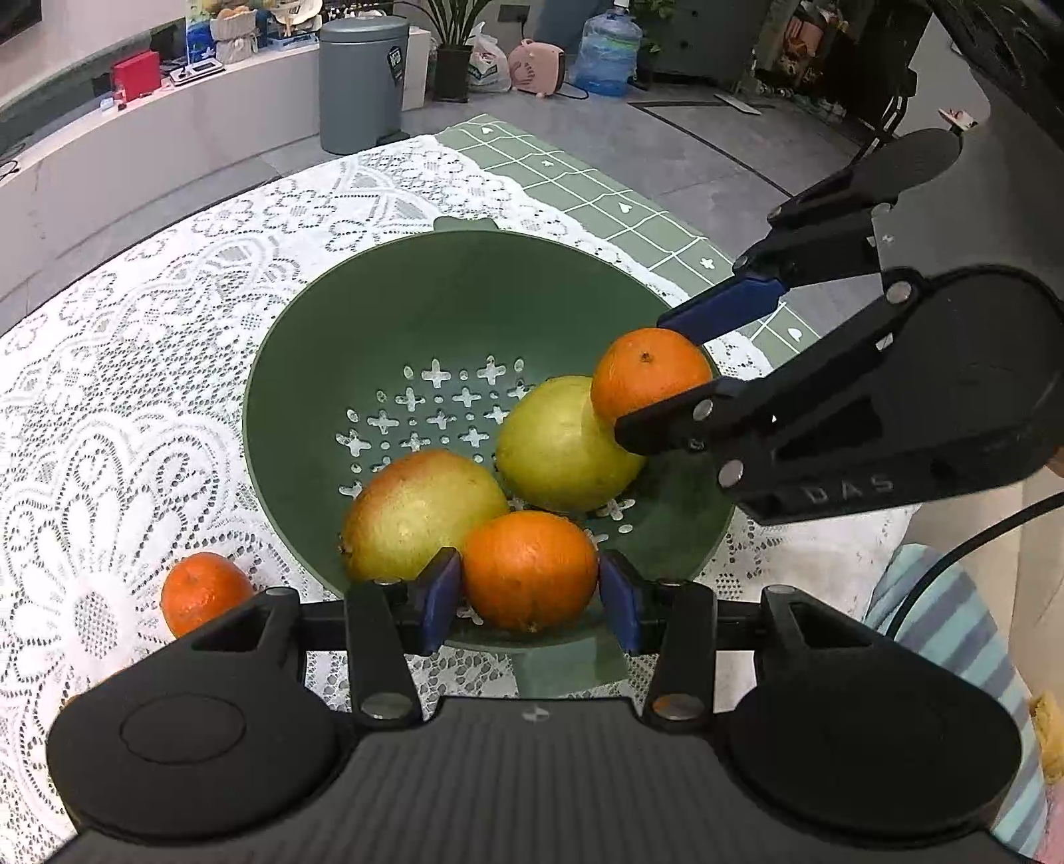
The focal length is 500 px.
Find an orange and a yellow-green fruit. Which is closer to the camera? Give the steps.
Orange: pixel (529, 568), depth ~ 13.5 cm
Yellow-green fruit: pixel (559, 444), depth ~ 20.8 cm
Comparison: 13.5 < 20.8
Answer: orange
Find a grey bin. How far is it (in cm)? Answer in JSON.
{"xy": [362, 79], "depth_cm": 98.7}
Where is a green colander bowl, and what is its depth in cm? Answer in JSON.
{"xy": [425, 292], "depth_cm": 23.8}
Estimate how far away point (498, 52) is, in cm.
144.3
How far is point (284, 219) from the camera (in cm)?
34.0
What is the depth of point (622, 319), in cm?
24.5
